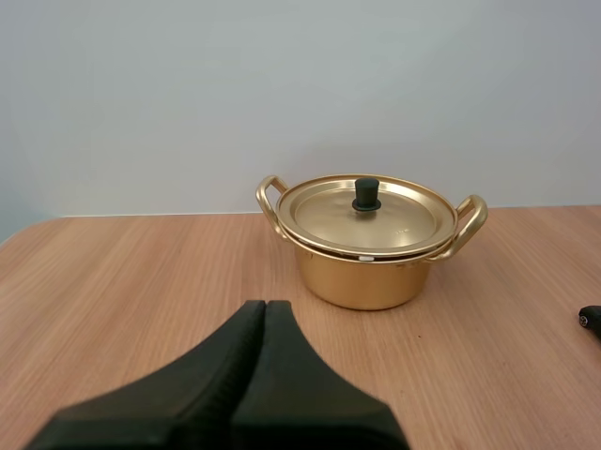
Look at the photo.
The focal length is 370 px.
The shiny gold metal lid at (377, 216) — real length?
=> 163mm
How far apart are the small black knob at (366, 187) and the shiny gold metal lid at (377, 216) in real space, point to point?
=> 28mm
How much distance separates the camera from the small black knob at (366, 187)?
=> 330mm
